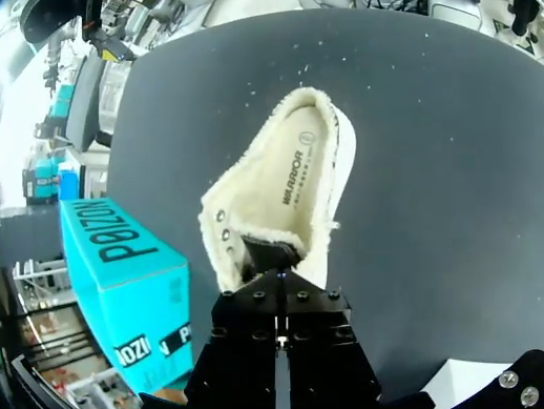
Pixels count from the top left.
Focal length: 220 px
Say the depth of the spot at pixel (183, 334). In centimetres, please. It's roughly 33.5 cm from the lens.
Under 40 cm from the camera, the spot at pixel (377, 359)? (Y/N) Y.
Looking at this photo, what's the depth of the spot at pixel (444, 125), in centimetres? I'd estimate 15.1 cm.
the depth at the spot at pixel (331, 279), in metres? It's roughly 0.219 m from the lens.
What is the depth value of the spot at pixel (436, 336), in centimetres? It's roughly 16.0 cm from the lens.
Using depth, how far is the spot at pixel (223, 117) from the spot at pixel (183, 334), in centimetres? I get 37.3 cm.
